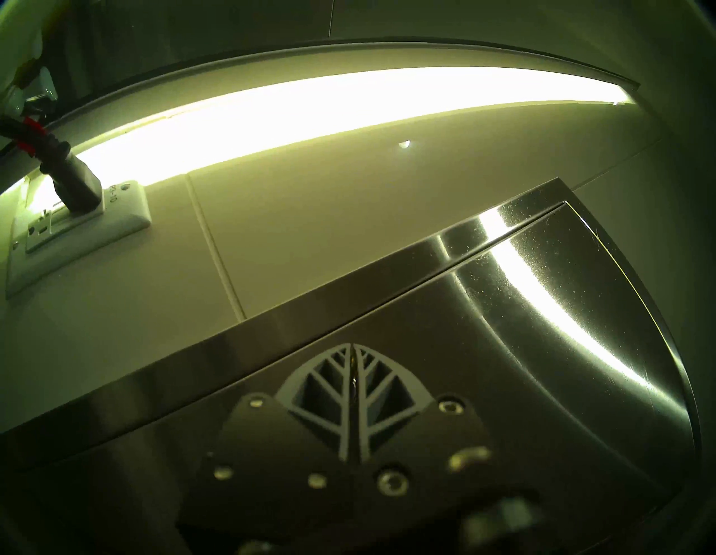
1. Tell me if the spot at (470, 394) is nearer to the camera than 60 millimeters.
no
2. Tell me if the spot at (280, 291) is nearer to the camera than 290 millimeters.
yes
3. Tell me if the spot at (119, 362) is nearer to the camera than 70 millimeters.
no
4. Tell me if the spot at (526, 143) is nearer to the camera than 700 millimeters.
yes
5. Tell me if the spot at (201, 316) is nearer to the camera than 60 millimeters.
no
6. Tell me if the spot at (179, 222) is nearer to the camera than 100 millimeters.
no
